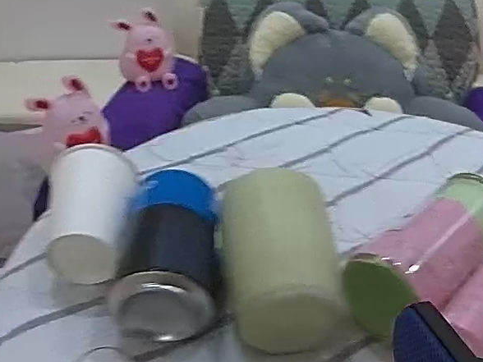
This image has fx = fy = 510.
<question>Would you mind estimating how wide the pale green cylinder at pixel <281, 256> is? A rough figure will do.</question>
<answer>approximately 7 cm</answer>
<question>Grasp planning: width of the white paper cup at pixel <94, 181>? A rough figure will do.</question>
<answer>approximately 5 cm</answer>
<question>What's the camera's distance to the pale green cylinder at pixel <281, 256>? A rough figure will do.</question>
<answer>approximately 28 cm</answer>
